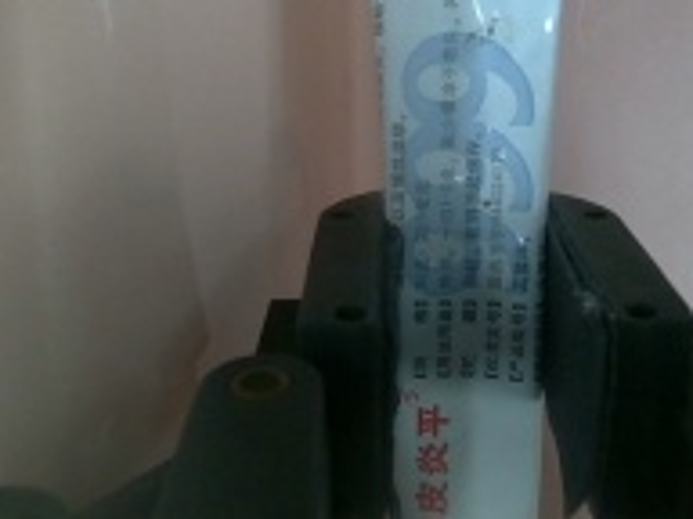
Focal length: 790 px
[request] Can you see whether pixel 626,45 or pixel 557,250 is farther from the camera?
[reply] pixel 626,45
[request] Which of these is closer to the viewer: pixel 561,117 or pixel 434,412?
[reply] pixel 434,412
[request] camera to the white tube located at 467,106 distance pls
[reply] 88 millimeters
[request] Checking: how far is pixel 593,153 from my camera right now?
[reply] 162 millimeters
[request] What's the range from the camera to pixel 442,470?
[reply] 98 millimeters
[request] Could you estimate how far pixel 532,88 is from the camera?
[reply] 87 millimeters
